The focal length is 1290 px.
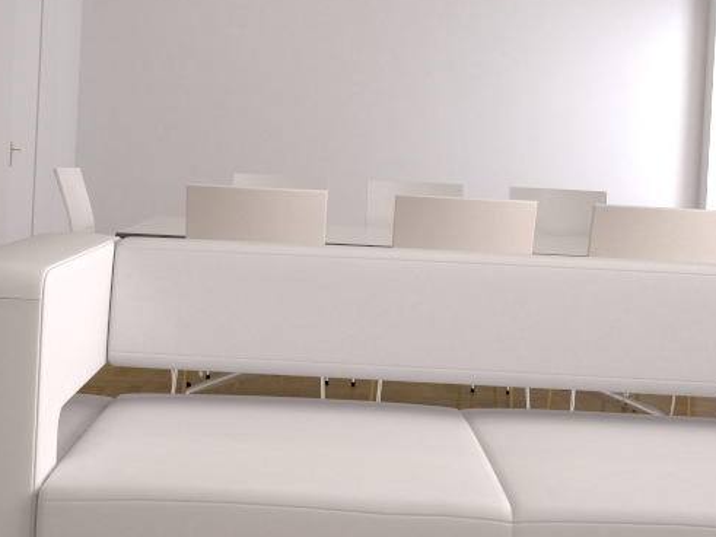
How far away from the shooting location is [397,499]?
6.81 feet

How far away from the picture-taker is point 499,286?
2.69 metres

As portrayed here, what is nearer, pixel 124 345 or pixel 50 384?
pixel 50 384

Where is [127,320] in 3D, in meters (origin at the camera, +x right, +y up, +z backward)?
(-0.47, -0.11, -2.66)

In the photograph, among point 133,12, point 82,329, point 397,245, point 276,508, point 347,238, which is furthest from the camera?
point 133,12

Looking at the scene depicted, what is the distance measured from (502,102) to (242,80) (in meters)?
2.16

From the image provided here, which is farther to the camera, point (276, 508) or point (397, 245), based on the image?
point (397, 245)

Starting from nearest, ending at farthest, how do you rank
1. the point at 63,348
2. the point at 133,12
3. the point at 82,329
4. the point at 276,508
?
the point at 276,508 < the point at 63,348 < the point at 82,329 < the point at 133,12

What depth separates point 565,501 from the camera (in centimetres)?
210

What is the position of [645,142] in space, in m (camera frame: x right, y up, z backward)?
(2.38, 1.05, -10.76)

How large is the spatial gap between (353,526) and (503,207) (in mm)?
2380

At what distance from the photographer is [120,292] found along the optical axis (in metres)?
2.66

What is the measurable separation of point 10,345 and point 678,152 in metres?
9.37

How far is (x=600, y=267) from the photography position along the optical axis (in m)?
2.71

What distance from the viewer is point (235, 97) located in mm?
10630

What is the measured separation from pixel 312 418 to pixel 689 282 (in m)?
0.83

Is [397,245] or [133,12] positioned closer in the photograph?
[397,245]

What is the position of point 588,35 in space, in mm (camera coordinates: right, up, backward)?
(1906, 1925, -10669)

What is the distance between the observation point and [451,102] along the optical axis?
35.1 feet

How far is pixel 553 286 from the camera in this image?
2695mm

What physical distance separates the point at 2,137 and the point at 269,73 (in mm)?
3499

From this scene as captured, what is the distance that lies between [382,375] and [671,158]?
8566 mm

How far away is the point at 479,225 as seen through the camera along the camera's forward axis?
14.2ft
